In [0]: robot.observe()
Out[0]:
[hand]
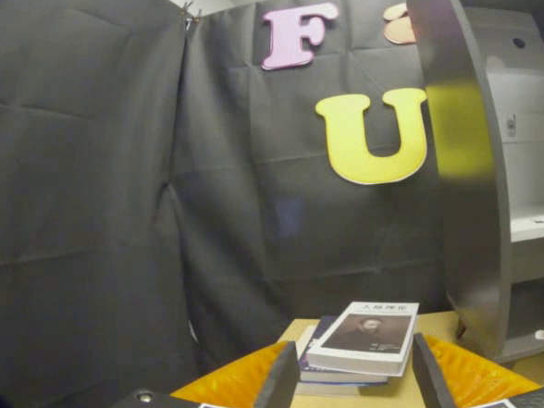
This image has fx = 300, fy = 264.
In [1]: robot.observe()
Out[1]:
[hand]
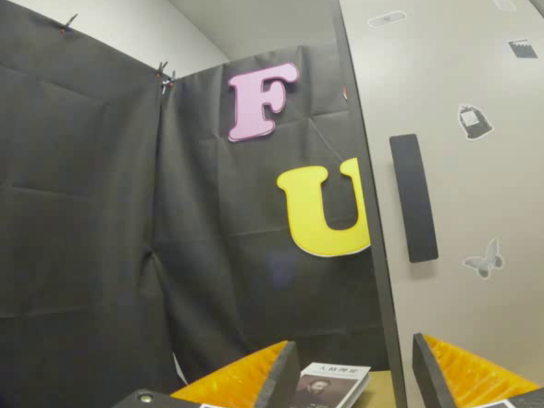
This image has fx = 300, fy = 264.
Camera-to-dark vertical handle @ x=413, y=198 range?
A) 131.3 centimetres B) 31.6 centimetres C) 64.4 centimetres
B)
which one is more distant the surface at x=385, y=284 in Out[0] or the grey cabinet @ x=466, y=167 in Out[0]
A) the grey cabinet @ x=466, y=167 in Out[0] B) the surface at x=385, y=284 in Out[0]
B)
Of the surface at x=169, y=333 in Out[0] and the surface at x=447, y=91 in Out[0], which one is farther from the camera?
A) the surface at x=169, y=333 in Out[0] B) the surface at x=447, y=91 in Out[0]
A)
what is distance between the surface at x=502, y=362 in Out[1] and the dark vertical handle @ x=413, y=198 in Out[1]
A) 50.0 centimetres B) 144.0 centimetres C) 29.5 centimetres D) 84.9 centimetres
C)
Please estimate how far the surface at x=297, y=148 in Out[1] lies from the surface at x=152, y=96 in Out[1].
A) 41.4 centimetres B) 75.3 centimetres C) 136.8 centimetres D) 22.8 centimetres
B)
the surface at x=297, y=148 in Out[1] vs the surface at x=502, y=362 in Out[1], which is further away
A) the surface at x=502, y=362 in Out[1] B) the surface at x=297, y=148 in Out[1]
B)
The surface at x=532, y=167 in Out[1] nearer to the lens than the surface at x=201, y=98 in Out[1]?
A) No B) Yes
B)
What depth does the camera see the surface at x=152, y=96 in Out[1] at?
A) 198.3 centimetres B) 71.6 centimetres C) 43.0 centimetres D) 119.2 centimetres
D)
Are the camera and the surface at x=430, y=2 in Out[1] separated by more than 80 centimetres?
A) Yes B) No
B)
